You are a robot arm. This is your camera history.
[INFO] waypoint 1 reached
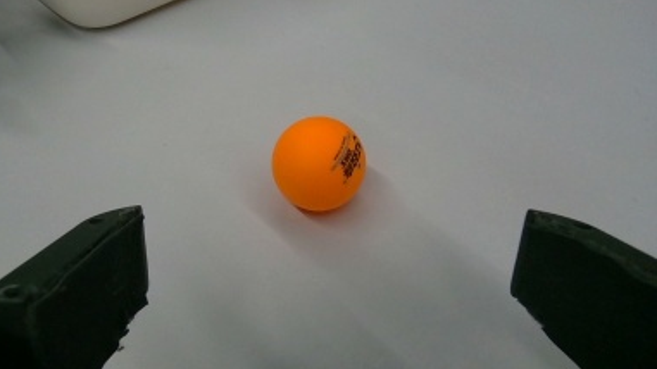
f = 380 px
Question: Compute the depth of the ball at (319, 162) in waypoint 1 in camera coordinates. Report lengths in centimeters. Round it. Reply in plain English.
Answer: It's about 14 cm away.

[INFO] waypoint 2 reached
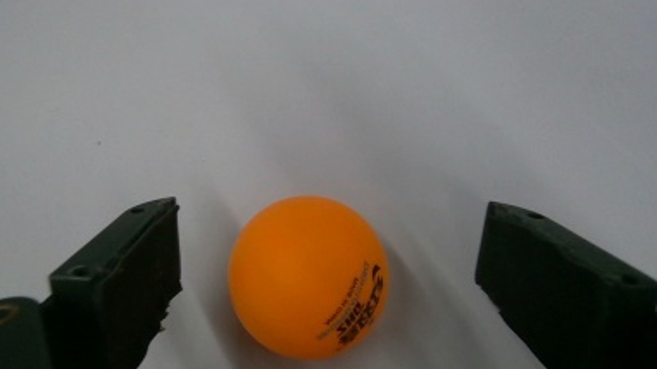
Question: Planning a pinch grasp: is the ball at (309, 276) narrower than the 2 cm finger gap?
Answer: nope

